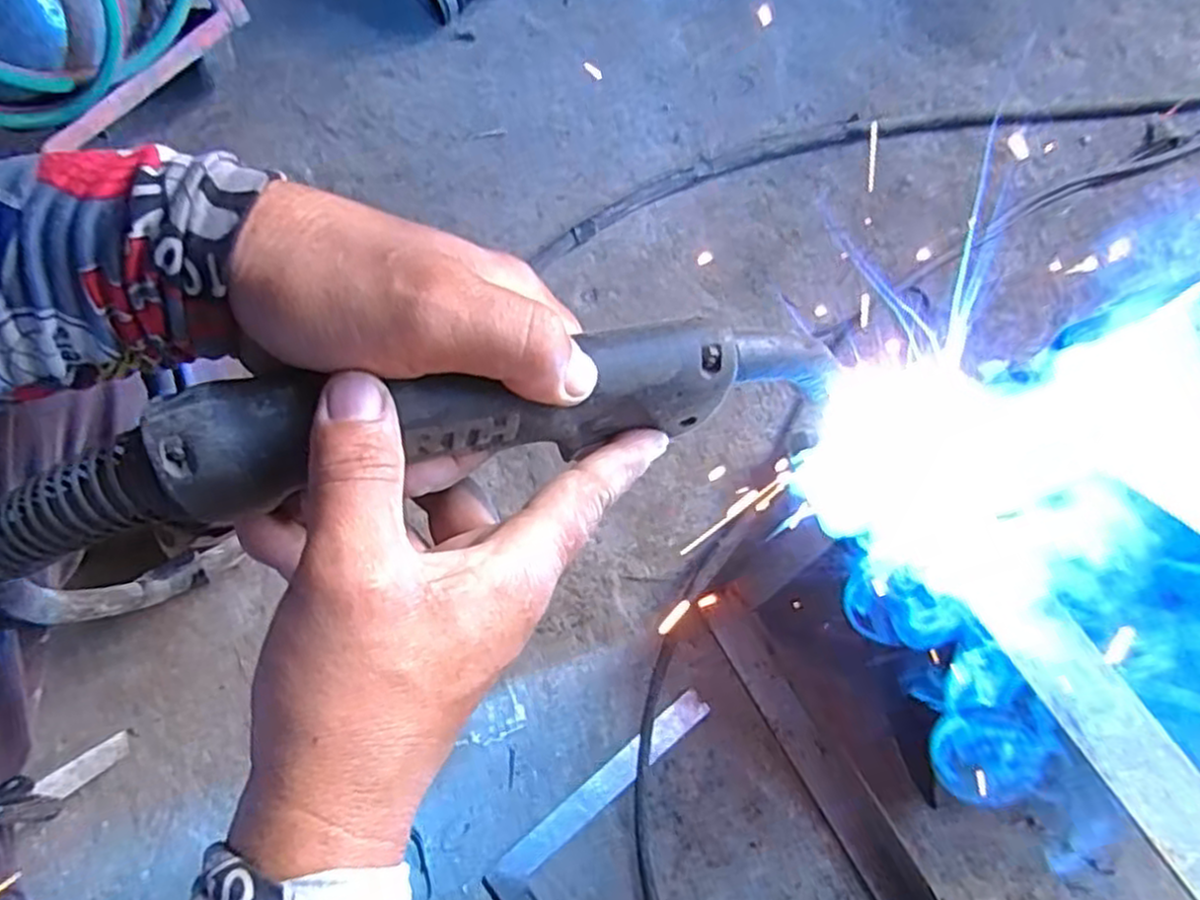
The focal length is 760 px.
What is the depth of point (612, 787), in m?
0.683
